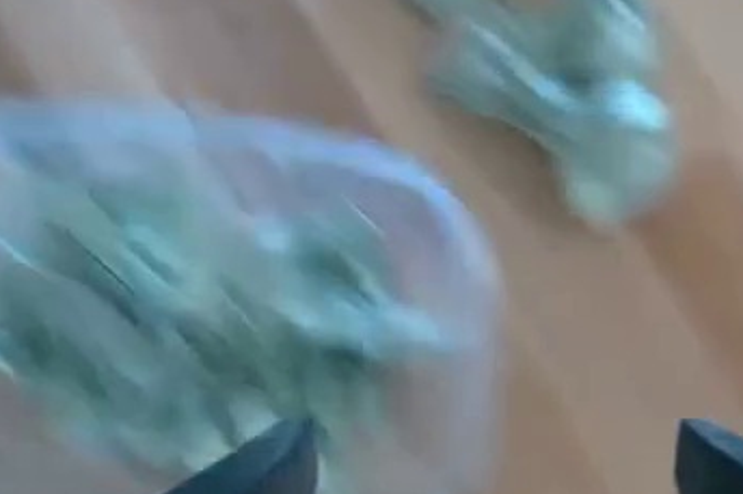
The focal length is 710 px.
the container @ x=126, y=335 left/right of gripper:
left
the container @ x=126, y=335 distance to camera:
0.184 metres
